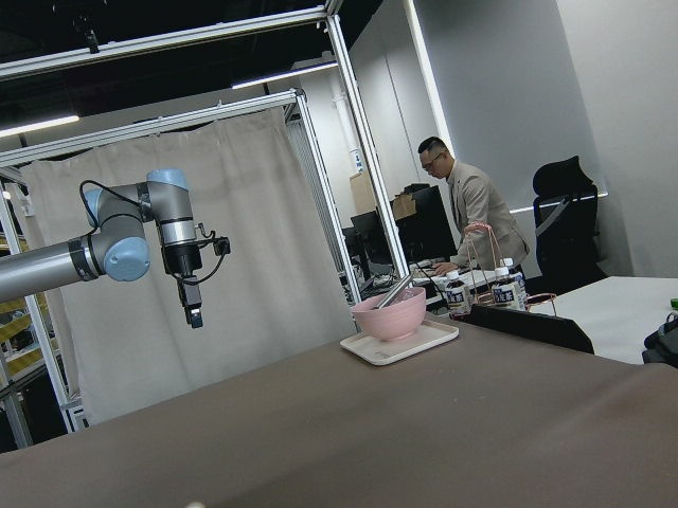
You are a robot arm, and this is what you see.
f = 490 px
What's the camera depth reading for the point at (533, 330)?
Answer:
Roughly 0.95m.
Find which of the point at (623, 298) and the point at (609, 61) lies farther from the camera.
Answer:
The point at (609, 61).
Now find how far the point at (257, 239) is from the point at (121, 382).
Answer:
Roughly 0.74m.
